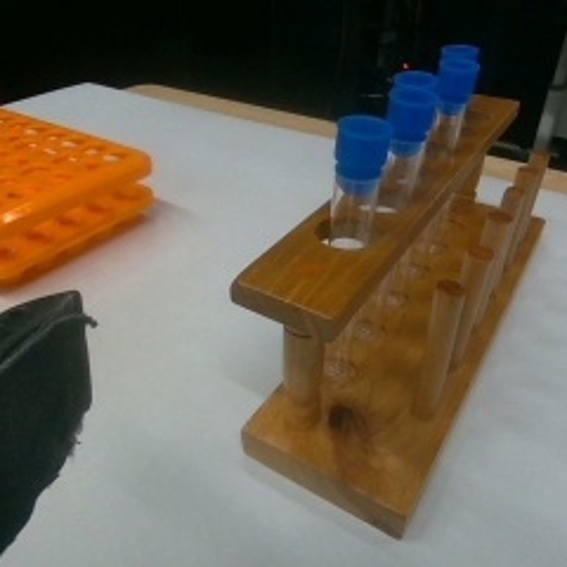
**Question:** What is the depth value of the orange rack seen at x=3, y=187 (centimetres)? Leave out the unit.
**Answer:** 30.2

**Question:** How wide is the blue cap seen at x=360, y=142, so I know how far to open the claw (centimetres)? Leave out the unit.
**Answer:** 1.4

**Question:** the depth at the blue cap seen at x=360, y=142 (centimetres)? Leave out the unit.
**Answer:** 14.2

